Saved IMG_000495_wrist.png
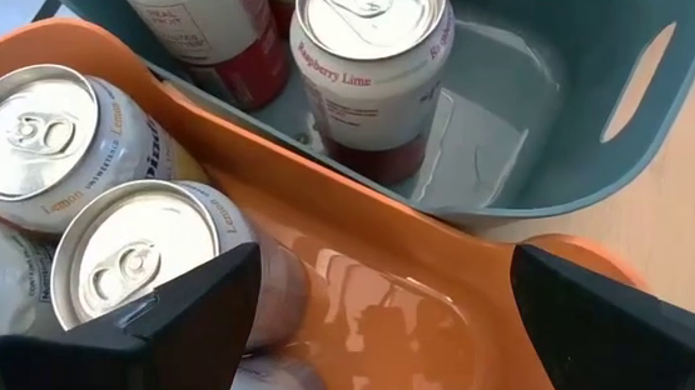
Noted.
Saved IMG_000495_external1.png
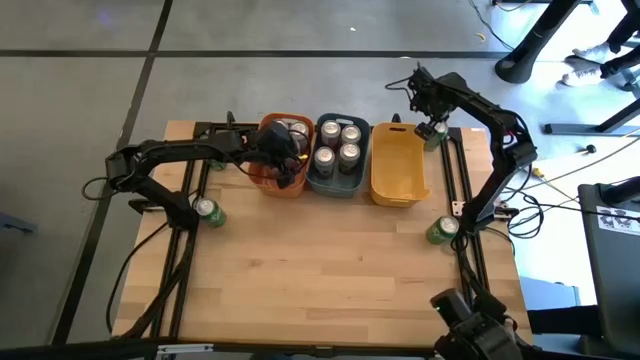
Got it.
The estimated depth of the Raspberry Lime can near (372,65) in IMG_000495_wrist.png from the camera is 143 millimetres.
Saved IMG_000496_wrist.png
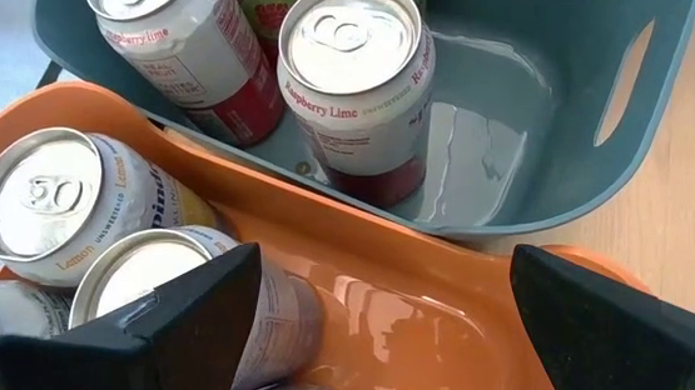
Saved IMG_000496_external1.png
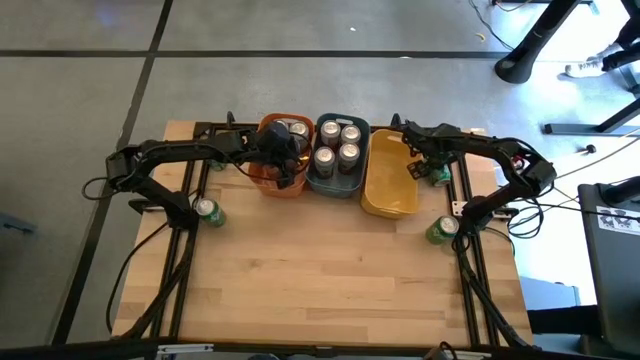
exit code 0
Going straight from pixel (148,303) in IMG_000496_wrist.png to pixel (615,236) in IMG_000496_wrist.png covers 247 millimetres.
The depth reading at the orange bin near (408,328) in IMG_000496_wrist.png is 230 millimetres.
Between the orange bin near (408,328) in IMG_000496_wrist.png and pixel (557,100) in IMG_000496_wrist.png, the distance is 167 millimetres.
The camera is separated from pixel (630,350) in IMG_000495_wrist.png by 67 millimetres.
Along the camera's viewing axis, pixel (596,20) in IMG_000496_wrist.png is 213 millimetres out.
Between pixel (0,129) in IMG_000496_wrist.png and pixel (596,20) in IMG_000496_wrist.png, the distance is 290 millimetres.
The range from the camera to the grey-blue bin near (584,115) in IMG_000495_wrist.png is 211 millimetres.
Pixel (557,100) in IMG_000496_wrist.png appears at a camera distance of 255 millimetres.
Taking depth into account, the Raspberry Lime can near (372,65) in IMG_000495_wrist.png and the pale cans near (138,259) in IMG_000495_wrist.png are 99 millimetres apart.
